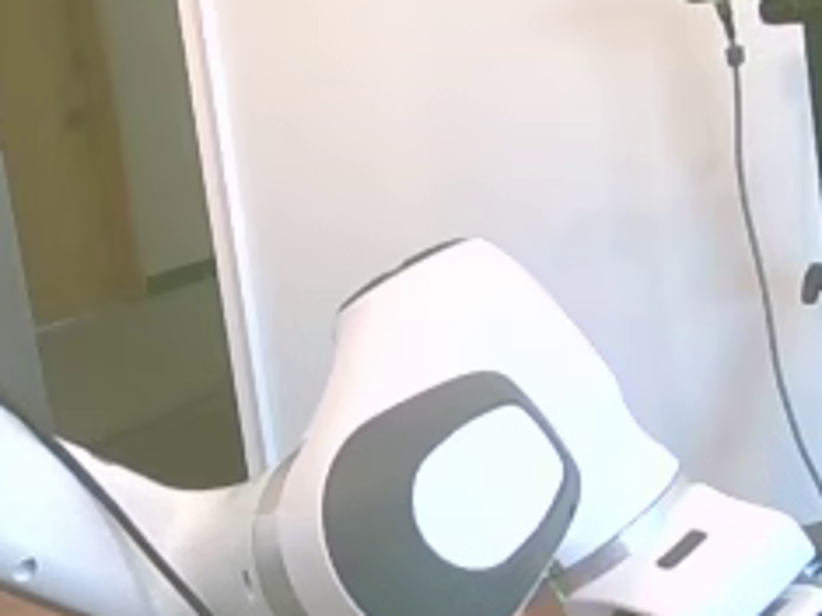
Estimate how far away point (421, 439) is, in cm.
45.9
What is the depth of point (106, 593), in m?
0.525
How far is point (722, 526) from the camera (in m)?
0.504
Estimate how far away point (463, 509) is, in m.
0.459
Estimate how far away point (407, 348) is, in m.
0.502
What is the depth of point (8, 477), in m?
0.507
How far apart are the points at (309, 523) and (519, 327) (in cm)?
12.1
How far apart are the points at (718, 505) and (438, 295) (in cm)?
13.4
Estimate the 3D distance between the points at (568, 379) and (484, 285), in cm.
4.8
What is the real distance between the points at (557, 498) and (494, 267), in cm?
10.0
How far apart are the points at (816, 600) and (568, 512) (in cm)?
9.1
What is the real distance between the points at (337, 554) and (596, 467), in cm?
12.2
